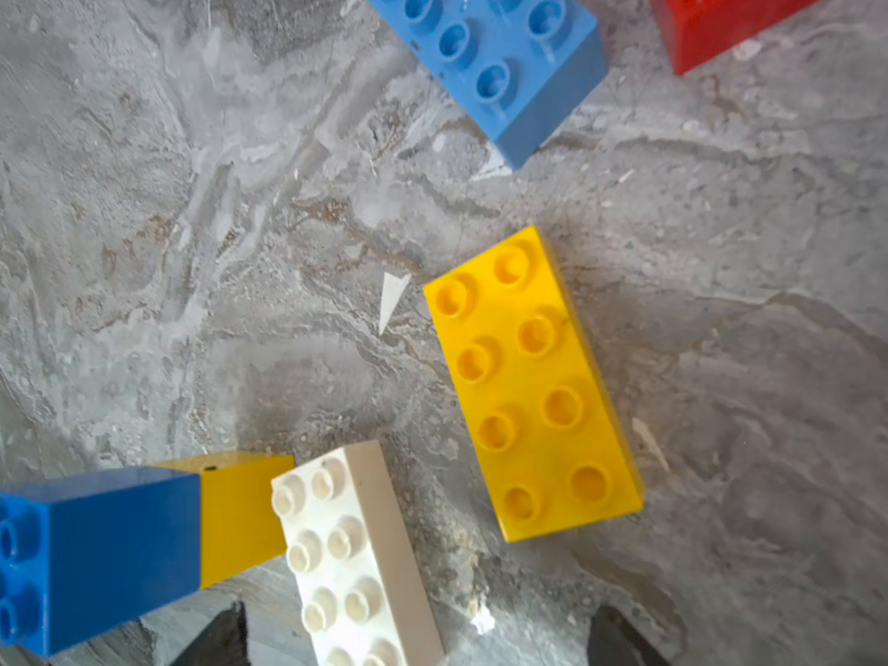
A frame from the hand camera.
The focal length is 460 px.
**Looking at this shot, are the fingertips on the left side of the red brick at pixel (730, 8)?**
Yes

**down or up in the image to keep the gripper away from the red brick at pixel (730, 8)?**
down

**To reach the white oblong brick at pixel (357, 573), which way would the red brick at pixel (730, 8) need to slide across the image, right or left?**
left

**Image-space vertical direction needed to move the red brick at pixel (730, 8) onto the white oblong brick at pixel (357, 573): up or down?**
down

